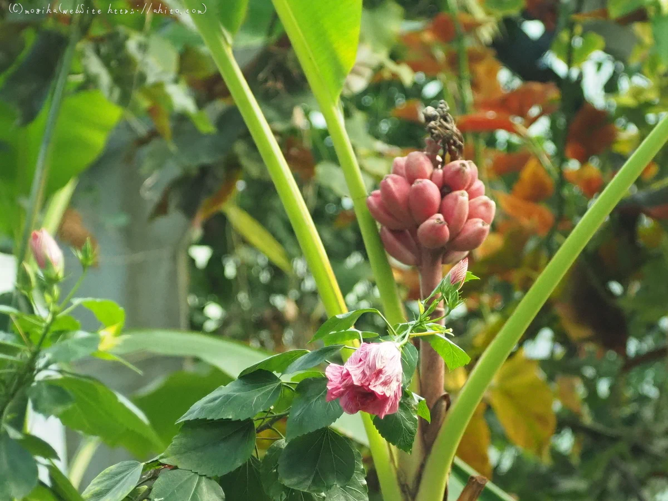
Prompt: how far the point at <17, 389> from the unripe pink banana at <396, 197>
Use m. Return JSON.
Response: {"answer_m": 0.443}

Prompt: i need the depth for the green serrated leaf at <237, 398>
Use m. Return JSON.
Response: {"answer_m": 0.809}

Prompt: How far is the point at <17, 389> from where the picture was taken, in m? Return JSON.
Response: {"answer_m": 1.003}

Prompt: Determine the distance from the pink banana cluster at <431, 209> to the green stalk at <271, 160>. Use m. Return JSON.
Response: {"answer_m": 0.180}

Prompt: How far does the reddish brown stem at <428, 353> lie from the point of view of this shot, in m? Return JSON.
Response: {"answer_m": 0.971}

